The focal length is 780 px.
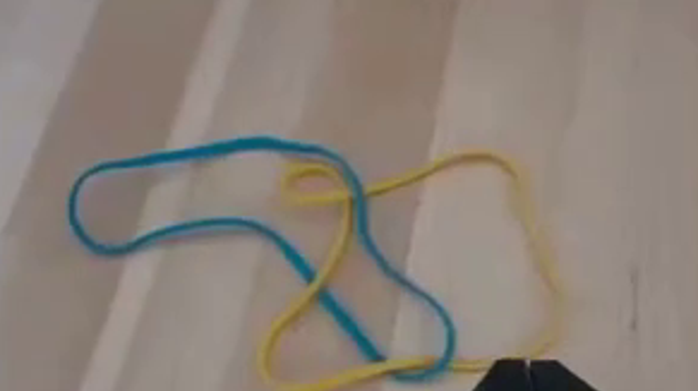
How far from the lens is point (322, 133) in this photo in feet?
0.92

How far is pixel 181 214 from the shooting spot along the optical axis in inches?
10.85

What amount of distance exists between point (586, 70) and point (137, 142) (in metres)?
0.16

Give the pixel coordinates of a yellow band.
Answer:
(432, 279)

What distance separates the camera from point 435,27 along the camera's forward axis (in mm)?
294

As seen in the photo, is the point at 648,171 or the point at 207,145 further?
the point at 207,145

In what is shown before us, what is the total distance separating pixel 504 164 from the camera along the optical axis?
0.26m

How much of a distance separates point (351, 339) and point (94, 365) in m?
0.08

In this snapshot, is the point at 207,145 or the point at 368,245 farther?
the point at 207,145

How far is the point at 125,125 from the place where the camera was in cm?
29.8

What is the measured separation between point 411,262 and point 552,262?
4.6 cm

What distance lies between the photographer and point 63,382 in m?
0.25

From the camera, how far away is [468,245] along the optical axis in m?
0.25

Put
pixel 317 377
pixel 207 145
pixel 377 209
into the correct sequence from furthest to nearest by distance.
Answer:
pixel 207 145
pixel 377 209
pixel 317 377

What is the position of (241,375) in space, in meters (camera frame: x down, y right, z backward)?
(0.056, -0.033, -0.244)

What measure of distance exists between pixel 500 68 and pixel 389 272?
0.09 m

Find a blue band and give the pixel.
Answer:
[202,226]

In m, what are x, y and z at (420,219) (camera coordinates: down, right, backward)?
(0.008, 0.024, -0.258)

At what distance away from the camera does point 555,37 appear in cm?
28.3
